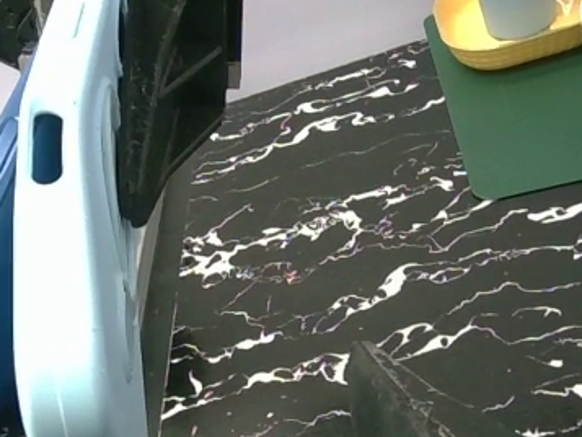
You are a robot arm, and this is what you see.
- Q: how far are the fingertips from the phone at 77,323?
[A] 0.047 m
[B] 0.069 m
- [B] 0.069 m
